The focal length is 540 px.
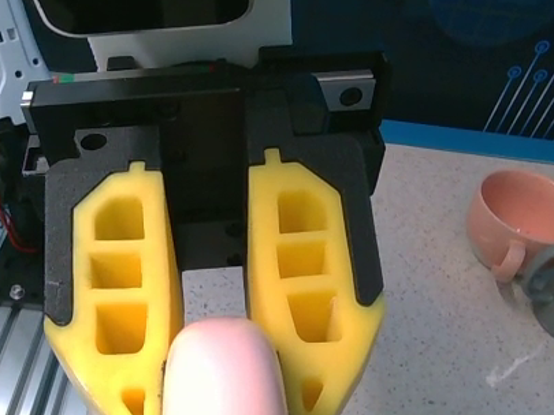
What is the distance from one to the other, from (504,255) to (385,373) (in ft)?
0.602

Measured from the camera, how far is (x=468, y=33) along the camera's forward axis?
0.758m

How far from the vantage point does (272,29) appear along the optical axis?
14.3cm

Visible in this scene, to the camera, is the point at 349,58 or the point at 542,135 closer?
the point at 349,58

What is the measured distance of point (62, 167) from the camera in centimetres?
11.6

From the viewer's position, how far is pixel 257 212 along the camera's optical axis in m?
0.115

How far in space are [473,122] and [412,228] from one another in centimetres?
28.7

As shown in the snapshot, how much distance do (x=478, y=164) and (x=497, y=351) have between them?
1.039 ft

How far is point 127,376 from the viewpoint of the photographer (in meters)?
0.097

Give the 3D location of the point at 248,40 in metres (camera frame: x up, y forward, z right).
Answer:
(0.044, 0.144, -0.008)

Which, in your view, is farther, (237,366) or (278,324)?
(278,324)

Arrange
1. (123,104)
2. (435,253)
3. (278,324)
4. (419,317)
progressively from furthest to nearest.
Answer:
(435,253), (419,317), (123,104), (278,324)

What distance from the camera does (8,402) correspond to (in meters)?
0.405

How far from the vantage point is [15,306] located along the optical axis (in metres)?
0.470

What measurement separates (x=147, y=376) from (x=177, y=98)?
2.63 inches

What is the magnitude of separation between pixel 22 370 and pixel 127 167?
1.280 feet

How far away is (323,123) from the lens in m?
0.126

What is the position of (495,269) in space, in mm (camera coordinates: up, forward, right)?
(-63, 552, 216)

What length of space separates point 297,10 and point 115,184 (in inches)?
26.34

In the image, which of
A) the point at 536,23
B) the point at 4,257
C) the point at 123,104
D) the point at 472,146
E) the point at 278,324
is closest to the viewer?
the point at 278,324

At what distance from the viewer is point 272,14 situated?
0.459ft

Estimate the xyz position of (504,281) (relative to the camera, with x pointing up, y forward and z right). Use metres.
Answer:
(-0.075, 0.553, 0.225)

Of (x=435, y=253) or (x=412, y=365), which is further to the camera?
(x=435, y=253)
